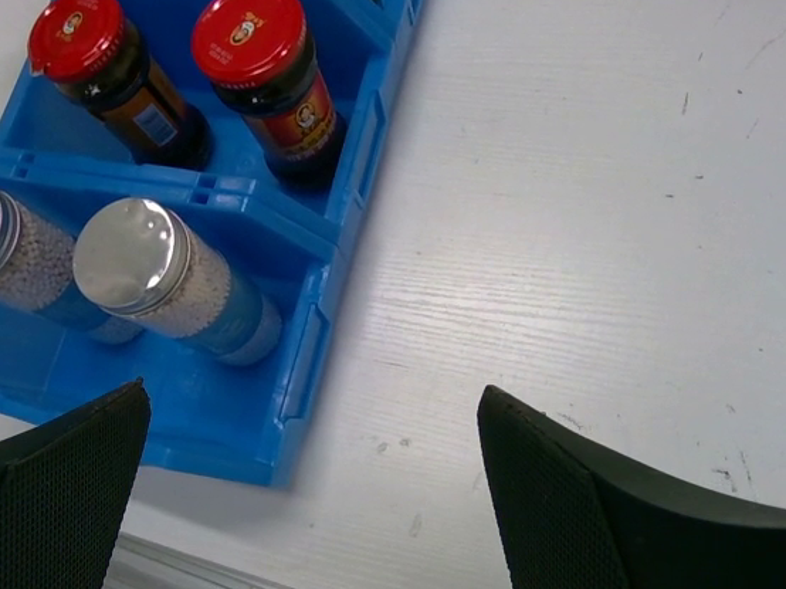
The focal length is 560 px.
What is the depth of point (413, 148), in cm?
41.6
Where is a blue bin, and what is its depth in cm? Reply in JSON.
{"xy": [226, 423], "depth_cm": 39.4}
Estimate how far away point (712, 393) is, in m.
0.325
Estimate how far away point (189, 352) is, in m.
0.416
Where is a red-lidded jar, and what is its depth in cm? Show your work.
Position in the image: (254, 47)
Opposite edges: (227, 106), (319, 71)
Size in the image = √((319 - 227)² + (106 - 71)²) = 98 px
Real size ≈ 5.7 cm
Depth = focal length × real size / size in the image = 560 × 5.7 / 98 = 32.6 cm
